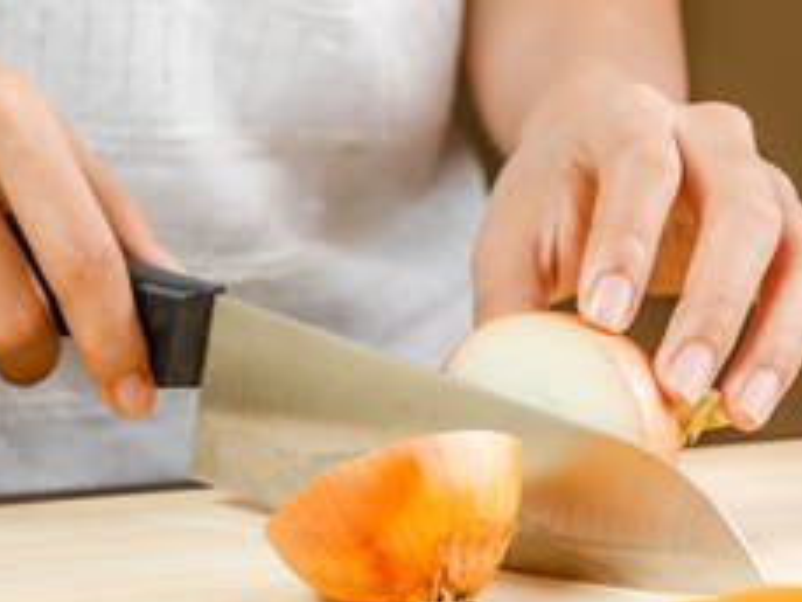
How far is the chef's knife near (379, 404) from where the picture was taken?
It's 130.0 centimeters away.
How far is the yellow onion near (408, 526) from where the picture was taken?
It's 123.6 centimeters away.
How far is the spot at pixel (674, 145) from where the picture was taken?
It's 138.5 centimeters away.
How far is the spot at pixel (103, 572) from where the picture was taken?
It's 130.9 centimeters away.
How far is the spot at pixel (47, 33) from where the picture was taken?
It's 149.3 centimeters away.
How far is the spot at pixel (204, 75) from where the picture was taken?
It's 152.7 centimeters away.
